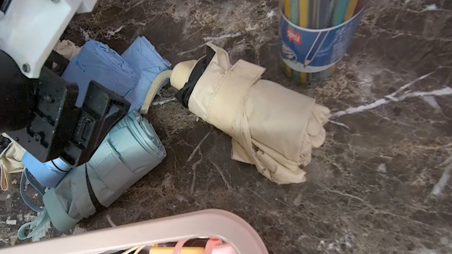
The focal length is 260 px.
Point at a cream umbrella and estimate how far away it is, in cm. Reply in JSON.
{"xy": [256, 111], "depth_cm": 24.5}
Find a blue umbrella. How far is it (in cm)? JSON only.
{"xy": [106, 65], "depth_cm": 27.3}
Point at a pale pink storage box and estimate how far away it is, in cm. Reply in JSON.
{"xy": [79, 240], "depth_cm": 16.6}
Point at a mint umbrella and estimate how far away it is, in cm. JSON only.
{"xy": [109, 164], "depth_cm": 29.4}
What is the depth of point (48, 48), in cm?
17.7
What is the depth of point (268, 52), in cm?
30.9
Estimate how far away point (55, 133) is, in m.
0.198
